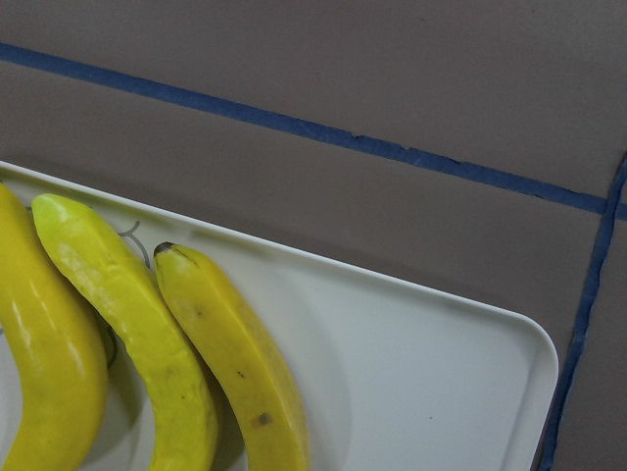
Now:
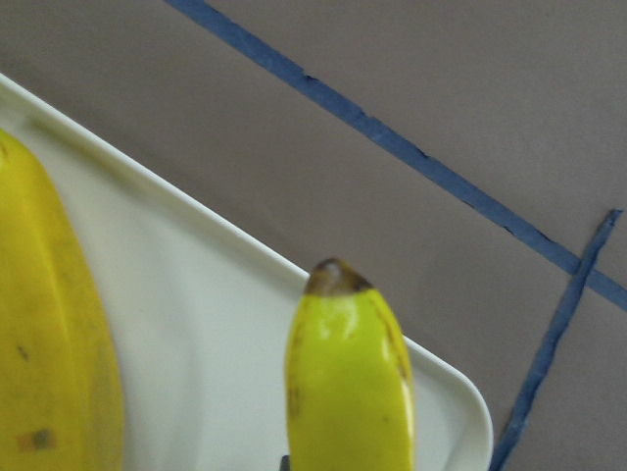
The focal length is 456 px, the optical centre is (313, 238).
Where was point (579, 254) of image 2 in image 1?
[605, 196]
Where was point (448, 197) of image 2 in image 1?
[483, 187]
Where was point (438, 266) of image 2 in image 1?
[488, 240]
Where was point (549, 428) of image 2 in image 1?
[607, 334]
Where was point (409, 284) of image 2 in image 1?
[470, 259]
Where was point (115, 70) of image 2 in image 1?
[230, 179]
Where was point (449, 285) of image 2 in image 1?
[500, 251]
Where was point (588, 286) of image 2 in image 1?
[618, 218]
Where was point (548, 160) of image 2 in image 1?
[560, 131]
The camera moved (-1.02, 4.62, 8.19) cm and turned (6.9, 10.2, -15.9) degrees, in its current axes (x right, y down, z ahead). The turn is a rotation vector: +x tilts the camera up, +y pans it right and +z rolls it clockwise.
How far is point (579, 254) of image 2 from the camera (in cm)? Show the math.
Match in image 1: (605, 196)
Lens distortion: small
Without the rotation = (605, 196) rotated by (-6.9, -10.2, 15.9) degrees = (496, 316)
Disparity in x = 496 − 579 = -83 px
Pixels from centre = 496 − 313 = 183 px
Depth = (focal length × move right − pixels from centre × move ahead) / disparity = (456 × (-1.02) − 183 × 8.19) / (-83) = (-465.12 − 1498.77) / (-83) = -1963.89 / (-83) = 23.7 cm
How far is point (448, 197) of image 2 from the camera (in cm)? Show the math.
Match in image 1: (483, 187)
Lens distortion: small
Without the rotation = (483, 187) rotated by (-6.9, -10.2, 15.9) degrees = (396, 278)
Disparity in y = 278 − 197 = 81 px
Pixels from centre = 278 − 238 = 40 px
Depth = (focal length × move down − pixels from centre × move ahead) / disparity = (456 × 4.62 − 40 × 8.19) / 81 = (2106.72 − 327.6) / 81 = 1779.12 / 81 = 22.0 cm
